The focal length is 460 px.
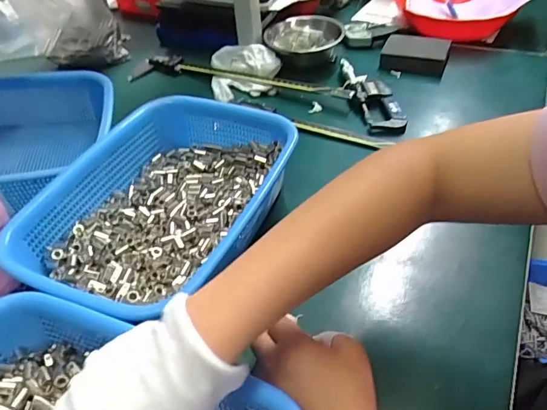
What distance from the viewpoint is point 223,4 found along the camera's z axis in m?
0.791

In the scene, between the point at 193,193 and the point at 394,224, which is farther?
the point at 193,193

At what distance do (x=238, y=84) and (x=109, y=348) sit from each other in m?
0.537

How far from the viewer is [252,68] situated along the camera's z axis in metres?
0.739

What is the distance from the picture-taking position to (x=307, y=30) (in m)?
0.810

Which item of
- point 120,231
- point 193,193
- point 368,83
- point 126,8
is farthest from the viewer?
point 126,8

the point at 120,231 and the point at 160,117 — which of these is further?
the point at 160,117

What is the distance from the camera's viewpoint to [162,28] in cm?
87.5

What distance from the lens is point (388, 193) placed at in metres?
0.306

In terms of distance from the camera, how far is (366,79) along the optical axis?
27.13 inches

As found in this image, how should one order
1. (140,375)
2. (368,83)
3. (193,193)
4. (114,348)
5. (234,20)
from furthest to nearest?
1. (234,20)
2. (368,83)
3. (193,193)
4. (114,348)
5. (140,375)

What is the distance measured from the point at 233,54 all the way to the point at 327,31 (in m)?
0.176

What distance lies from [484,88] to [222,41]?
0.488m

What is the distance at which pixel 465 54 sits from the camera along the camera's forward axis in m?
0.786

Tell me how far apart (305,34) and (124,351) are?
0.662 m

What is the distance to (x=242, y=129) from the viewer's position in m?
0.558

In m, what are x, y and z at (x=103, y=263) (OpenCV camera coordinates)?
(-0.160, 0.055, 0.430)

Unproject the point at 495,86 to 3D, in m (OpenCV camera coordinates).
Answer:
(0.333, -0.179, 0.687)

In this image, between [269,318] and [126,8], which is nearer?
[269,318]

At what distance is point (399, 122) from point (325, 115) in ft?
0.348

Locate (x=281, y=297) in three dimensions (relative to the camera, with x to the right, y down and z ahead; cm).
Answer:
(0.4, 5.5, 27.1)

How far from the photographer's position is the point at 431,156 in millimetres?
309

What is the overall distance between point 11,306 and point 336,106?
1.588 feet
